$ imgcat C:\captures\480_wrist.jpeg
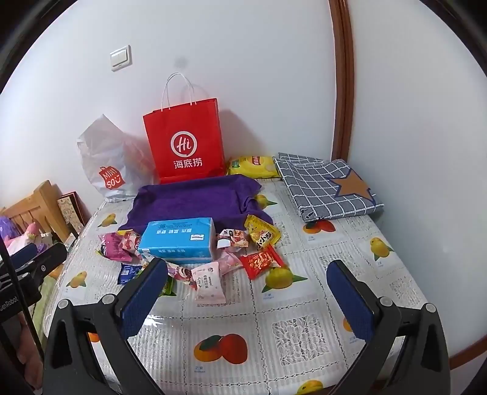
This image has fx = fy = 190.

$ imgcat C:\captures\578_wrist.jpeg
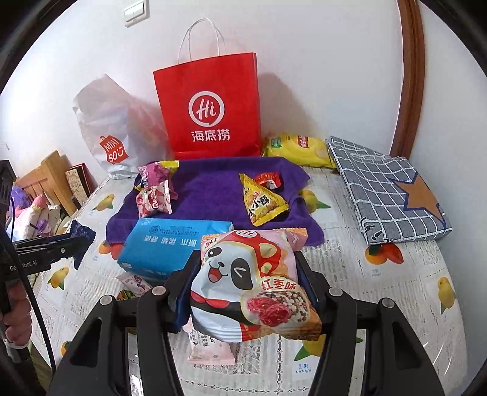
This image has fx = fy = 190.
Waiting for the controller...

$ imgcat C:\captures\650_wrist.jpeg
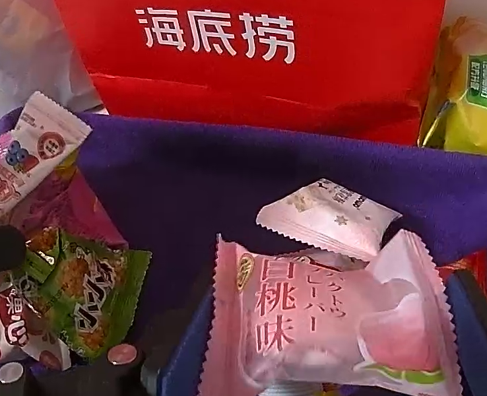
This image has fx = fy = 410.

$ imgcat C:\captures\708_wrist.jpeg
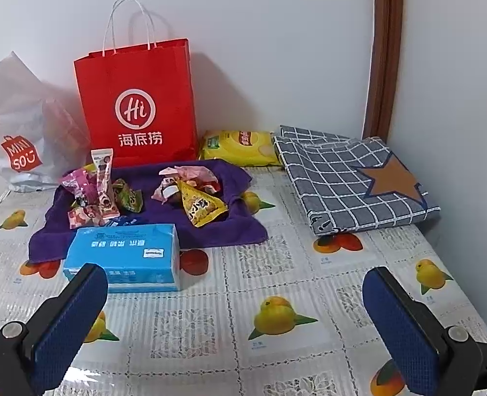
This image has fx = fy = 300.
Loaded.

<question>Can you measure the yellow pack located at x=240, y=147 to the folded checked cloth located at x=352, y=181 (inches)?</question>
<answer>9.8in</answer>
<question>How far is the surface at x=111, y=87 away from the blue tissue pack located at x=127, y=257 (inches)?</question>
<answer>13.5in</answer>
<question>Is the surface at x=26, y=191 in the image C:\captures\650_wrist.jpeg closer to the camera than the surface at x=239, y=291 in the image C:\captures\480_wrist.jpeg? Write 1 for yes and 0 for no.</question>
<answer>1</answer>
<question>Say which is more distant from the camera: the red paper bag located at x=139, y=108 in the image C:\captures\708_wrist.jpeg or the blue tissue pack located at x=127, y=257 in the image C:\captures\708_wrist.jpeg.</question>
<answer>the red paper bag</answer>
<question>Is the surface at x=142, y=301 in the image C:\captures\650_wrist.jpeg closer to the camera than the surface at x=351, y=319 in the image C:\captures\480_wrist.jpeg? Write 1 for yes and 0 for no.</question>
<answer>0</answer>
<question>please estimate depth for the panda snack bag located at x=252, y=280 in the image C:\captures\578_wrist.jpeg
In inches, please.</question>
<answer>3.1in</answer>
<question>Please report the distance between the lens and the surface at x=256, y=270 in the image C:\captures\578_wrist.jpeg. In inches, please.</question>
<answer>3.3in</answer>
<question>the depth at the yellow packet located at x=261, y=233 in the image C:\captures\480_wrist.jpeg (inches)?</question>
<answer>15.1in</answer>
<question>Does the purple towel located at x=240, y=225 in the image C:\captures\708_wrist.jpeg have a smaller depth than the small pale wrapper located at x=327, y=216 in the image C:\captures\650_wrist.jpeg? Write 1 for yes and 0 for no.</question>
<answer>0</answer>
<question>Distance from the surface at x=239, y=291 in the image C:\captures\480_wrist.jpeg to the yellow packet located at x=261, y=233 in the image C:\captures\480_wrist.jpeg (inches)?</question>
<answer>5.0in</answer>
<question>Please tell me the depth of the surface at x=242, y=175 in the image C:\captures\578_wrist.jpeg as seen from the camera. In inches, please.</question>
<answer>11.7in</answer>
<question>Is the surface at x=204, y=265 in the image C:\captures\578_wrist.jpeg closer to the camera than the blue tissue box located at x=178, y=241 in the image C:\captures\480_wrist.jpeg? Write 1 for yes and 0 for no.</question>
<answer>1</answer>
